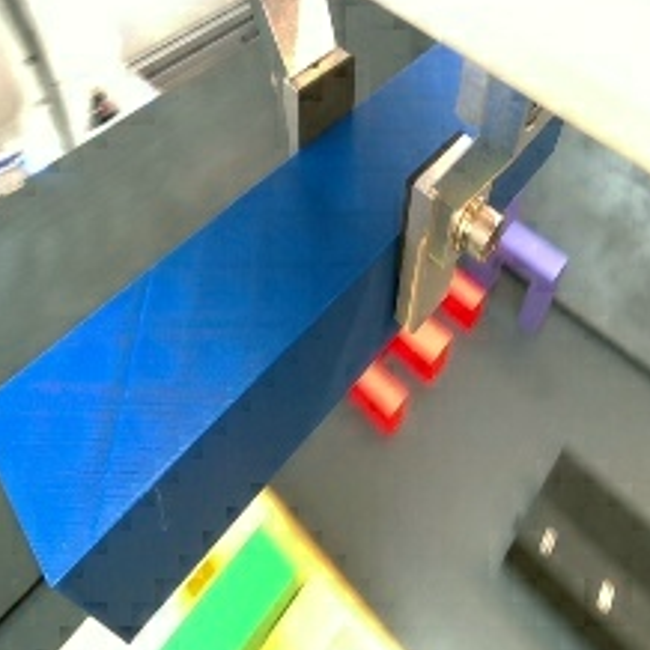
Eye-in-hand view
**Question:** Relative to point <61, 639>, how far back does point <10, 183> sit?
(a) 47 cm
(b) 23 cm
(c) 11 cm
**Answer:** b

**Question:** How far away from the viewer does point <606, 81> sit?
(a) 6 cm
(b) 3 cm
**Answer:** a

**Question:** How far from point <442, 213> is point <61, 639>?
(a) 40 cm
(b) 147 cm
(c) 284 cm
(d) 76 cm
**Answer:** a

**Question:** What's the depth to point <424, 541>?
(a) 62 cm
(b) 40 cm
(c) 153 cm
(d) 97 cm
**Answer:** b

